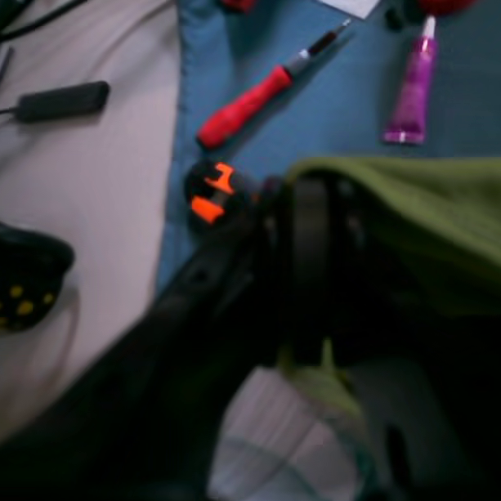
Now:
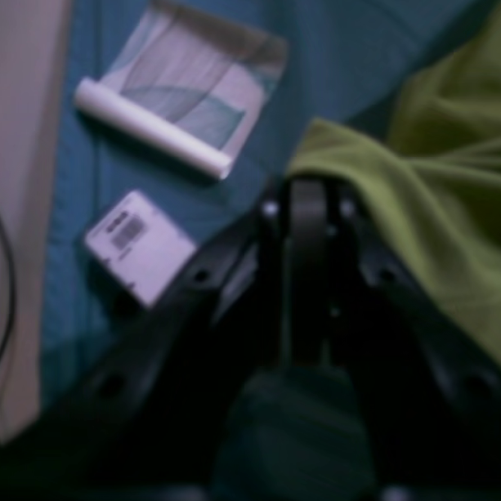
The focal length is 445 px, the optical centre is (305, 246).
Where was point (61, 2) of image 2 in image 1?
[137, 310]
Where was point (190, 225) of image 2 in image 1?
out of view
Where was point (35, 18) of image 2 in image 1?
[113, 328]
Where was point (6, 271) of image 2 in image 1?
out of view
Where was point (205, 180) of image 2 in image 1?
out of view
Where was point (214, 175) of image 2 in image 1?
out of view
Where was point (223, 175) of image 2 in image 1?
out of view
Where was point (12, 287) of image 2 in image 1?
out of view
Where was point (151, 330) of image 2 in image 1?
on the gripper
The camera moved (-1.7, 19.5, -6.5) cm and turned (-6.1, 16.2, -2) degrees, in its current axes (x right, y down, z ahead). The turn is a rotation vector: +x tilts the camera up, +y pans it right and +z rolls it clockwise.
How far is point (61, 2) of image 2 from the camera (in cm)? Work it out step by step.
In image 1: (137, 310)
Lens distortion: small
Corrected for the turn = (137, 310) rotated by (6.1, -16.2, 2) degrees = (-28, 259)
Disparity in y = 259 - 2 = 257 px
Pixels from centre = 259 - 246 = 13 px
Depth = (focal length * move down - pixels from centre * move ahead) / disparity = (445 * 19.5 - 13 * (-6.5)) / 257 = (8677.5 - (-84.5)) / 257 = 8762 / 257 = 34.1 cm
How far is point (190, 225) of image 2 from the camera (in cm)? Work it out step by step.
In image 1: out of view, so can't triangulate
Estimated depth ≈ 28.7 cm
